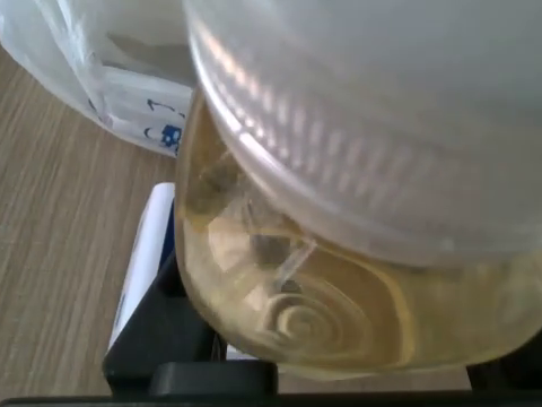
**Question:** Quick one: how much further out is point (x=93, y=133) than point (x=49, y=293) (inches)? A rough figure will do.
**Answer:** 2 inches

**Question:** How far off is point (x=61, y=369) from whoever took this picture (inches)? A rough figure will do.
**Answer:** 9 inches

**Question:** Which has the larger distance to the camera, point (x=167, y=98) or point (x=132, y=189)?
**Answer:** Point (x=132, y=189)

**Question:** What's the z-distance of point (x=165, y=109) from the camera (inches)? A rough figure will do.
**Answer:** 10 inches

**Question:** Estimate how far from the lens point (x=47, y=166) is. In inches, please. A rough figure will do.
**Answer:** 11 inches

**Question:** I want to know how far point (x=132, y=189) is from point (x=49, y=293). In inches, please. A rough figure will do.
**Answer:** 4 inches

